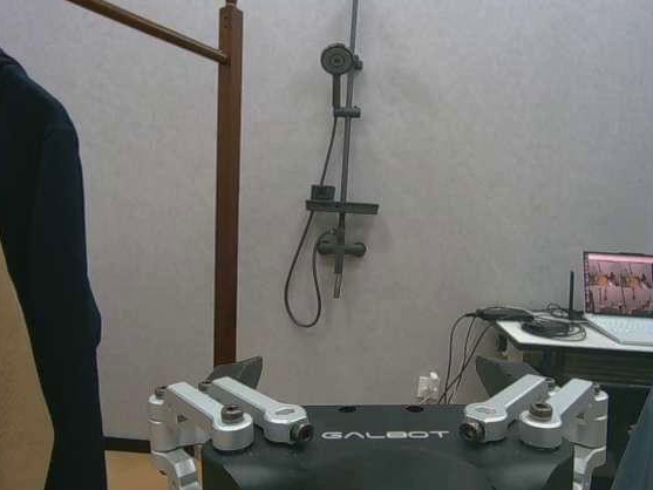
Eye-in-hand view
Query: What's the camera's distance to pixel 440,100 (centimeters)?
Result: Approximately 181.8 cm.
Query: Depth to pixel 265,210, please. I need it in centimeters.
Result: The depth is 191.3 cm.
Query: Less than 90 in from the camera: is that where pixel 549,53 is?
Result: Yes
